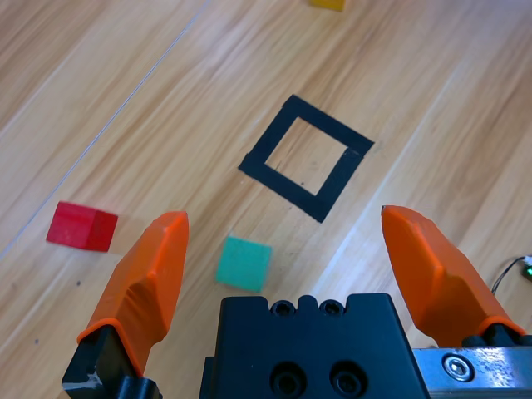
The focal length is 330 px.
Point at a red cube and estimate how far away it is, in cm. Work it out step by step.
Position in the image: (81, 227)
Endpoints: (77, 247), (87, 207)
Span in pixels = sqrt((87 - 77)^2 + (247 - 207)^2) = 41 px
True span: about 3.8 cm
Depth = focal length * true span / span in pixels = 330 * 3.8 / 41 = 30.6 cm
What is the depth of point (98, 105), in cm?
37.2
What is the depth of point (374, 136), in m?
0.338
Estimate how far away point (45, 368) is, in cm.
31.4
